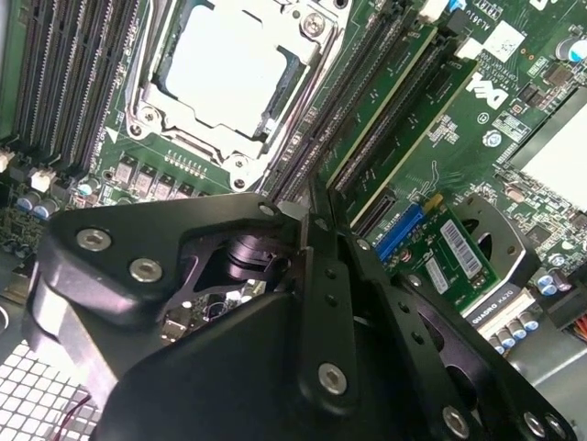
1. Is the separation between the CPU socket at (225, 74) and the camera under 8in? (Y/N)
Y.
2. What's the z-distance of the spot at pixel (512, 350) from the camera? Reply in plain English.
The distance from the camera to the spot at pixel (512, 350) is 239mm.
